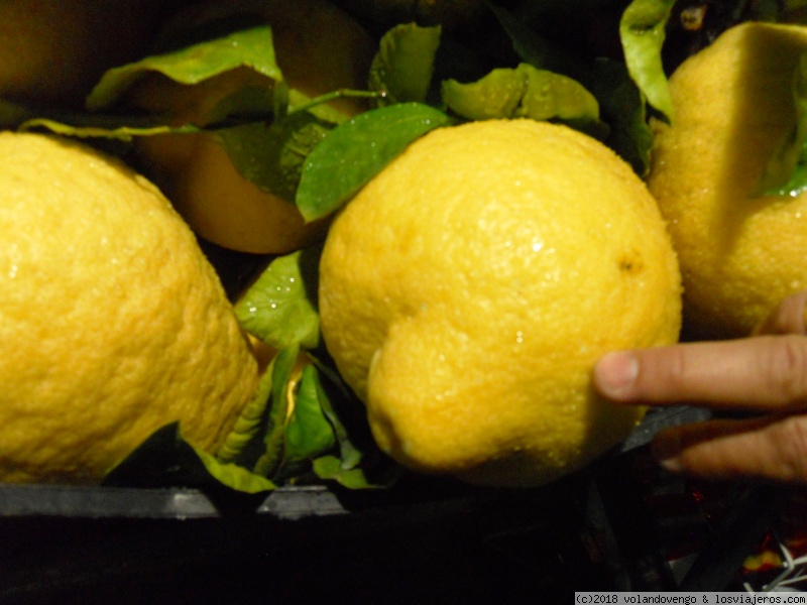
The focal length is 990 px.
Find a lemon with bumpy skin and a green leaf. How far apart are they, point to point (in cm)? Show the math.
Lemon with bumpy skin: at (495, 298), depth: about 27.5 cm
Green leaf: at (193, 64), depth: about 30.8 cm
Gap across the image: about 11.6 cm
Depth gap = 30.8 - 27.5 = 3.3 cm
Total distance = sqrt(gap across the image^2 + depth gap^2) = sqrt(11.6^2 + 3.3^2) = 12.1 cm
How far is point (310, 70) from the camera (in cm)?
33.7
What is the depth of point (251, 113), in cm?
31.9
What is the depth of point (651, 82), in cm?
31.2
